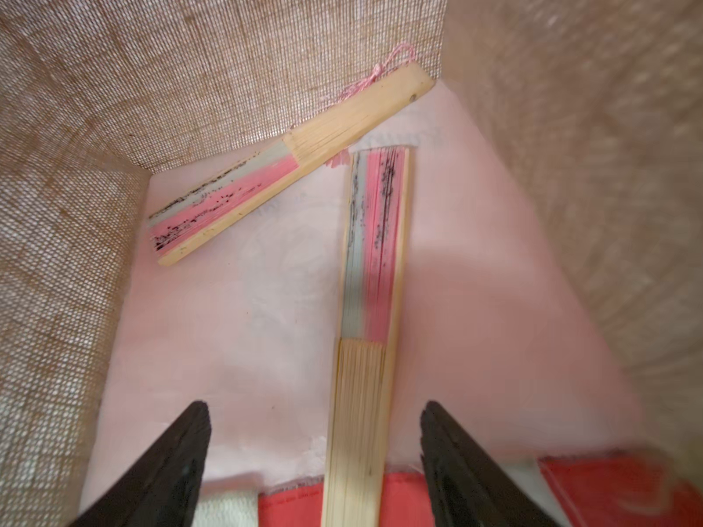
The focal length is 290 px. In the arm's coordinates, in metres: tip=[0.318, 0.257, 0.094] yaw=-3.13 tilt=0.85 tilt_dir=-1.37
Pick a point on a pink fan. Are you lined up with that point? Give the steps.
Pink fan: pixel (371, 282)
Where the gripper would land, going straight down: (339, 406)
Error right in the picture ≈ 0.020 m
Error up in the picture ≈ 0.057 m
Picture right, in the arm's axes = (cos(yaw), sin(yaw)) = (cos(-3.13), sin(-3.13)) = (-1.000, -0.012)
Picture up, in the arm's axes = (-sin(yaw), cos(yaw)) = (0.012, -1.000)
Move = error right × picture right + error up × picture up = 0.020 × (-1.000, -0.012) + 0.057 × (0.012, -1.000) = (-0.019, -0.057) m
Goal = tip + move = (0.318, 0.257) + (-0.019, -0.057) = (0.299, 0.200) m
Distance to move = √((-0.019)² + (-0.057)²) = 0.060 m
Lined up (within 0.02 m)? 0.060 ≥ 0.02, so no
